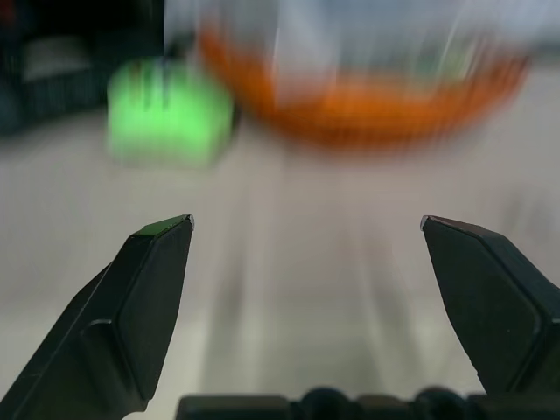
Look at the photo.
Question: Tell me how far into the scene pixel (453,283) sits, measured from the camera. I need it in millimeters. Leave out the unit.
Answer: 89

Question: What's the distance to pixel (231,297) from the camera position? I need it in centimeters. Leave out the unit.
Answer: 17.4

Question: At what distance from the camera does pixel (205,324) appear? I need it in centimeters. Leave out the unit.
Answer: 16.3

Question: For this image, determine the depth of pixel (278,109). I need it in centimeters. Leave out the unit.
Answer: 23.0

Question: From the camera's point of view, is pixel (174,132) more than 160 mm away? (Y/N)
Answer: Y.

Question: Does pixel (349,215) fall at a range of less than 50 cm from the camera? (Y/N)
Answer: Y.

